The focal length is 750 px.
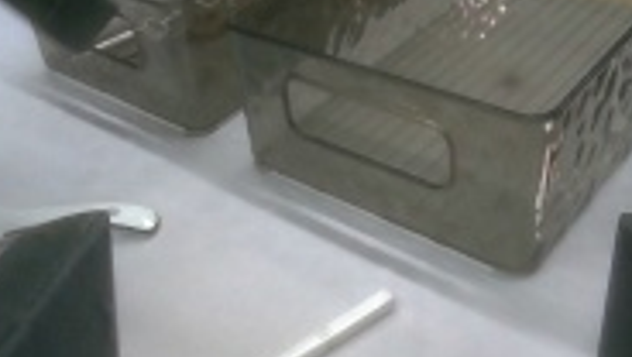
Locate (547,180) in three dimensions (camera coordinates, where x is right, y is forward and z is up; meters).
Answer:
(0.082, 0.268, -0.001)

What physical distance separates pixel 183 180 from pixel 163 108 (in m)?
0.054

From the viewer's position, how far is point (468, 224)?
297 millimetres

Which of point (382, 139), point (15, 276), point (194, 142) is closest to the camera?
point (15, 276)

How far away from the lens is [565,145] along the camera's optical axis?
0.268 meters

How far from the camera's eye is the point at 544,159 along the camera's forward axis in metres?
0.259

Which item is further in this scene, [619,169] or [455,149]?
[619,169]

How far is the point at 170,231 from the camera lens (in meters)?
0.341

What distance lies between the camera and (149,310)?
0.303 metres

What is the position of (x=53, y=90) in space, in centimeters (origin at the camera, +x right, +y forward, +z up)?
(-16.1, 45.4, 5.3)

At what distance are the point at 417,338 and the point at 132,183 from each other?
170 millimetres

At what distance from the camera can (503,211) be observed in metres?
0.282

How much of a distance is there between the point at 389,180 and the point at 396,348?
0.072 meters

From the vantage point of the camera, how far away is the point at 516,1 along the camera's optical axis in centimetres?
47.9

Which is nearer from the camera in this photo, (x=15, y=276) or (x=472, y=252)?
(x=15, y=276)

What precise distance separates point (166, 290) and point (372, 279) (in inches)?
3.40

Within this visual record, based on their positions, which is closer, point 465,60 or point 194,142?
point 194,142

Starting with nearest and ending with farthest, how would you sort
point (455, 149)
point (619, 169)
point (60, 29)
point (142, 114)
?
point (60, 29) < point (455, 149) < point (619, 169) < point (142, 114)

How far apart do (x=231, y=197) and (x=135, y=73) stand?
0.328 feet

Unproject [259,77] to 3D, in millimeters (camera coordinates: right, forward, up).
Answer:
(-25, 331, 44)

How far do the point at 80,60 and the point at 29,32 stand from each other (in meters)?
0.110

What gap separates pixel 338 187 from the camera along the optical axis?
0.338m

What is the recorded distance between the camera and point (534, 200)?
0.892 ft
